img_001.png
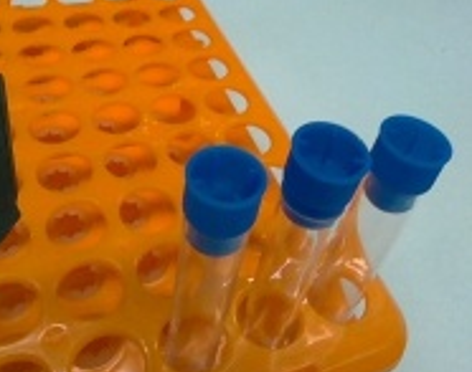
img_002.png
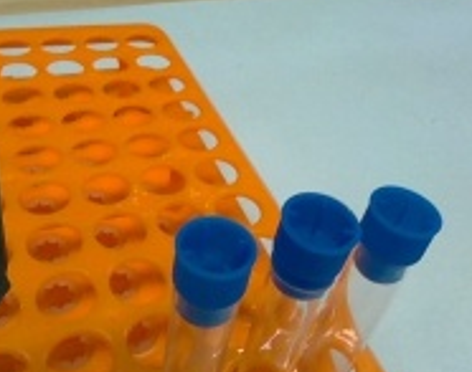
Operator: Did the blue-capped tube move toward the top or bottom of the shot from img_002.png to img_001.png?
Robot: Top
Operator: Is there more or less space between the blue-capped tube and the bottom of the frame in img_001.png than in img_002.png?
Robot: More
